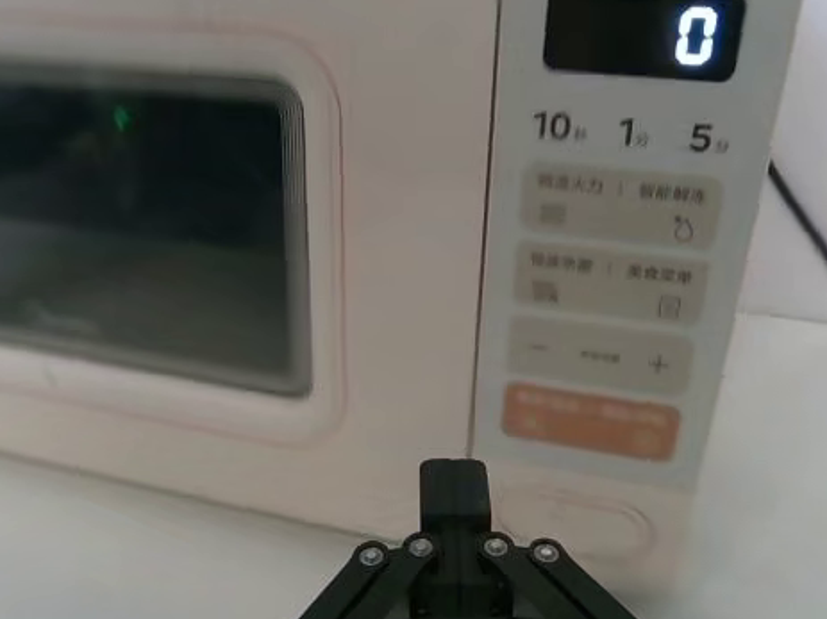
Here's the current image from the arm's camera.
I want to know how far the button seen at [579, 355] is from the camera.
23.8 centimeters
I need the length of the button seen at [579, 355].
5.9 centimeters
